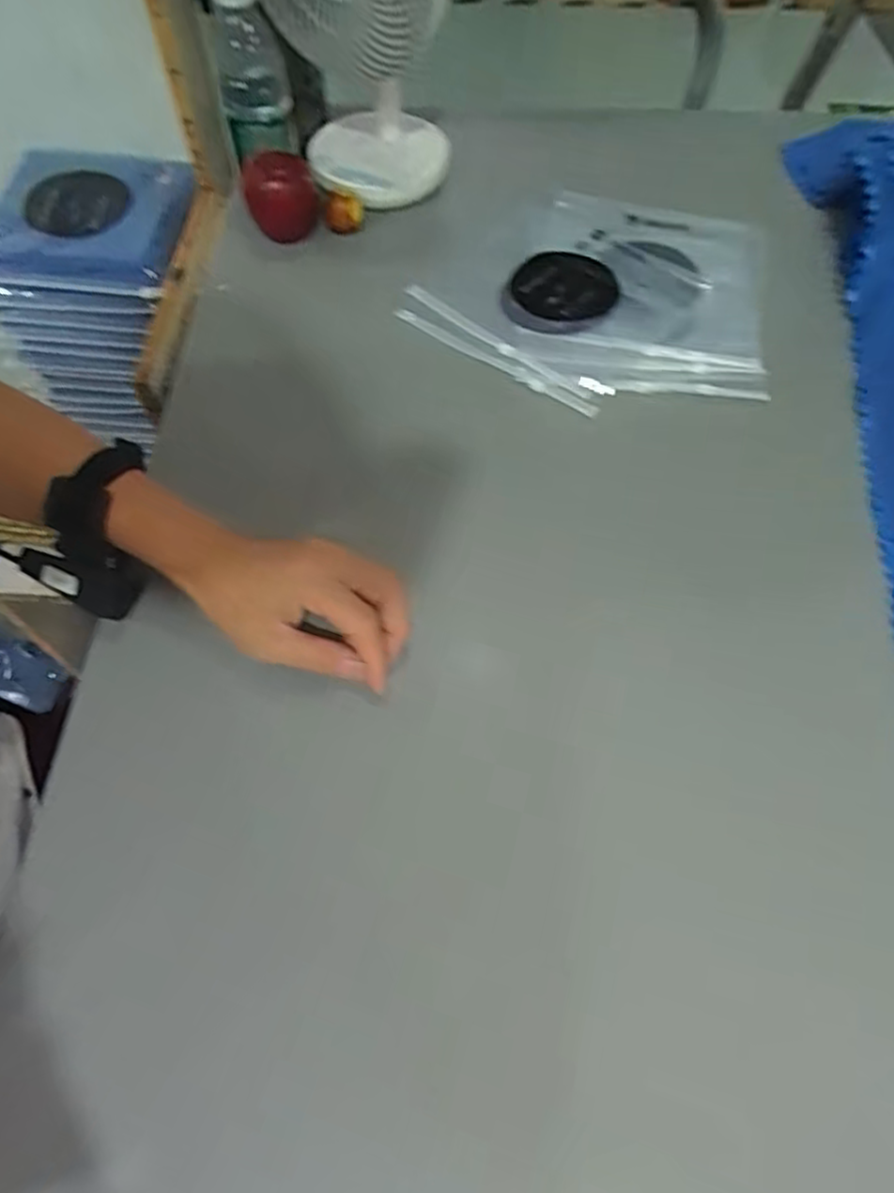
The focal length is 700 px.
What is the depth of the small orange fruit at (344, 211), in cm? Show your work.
Edge pixels: (343, 193), (343, 235)
Physical span ≈ 3.7 cm
Apparent span = 235 − 193 = 42 px
Depth = focal length × physical span / apparent span = 700 × 3.7 / 42 = 61.7 cm
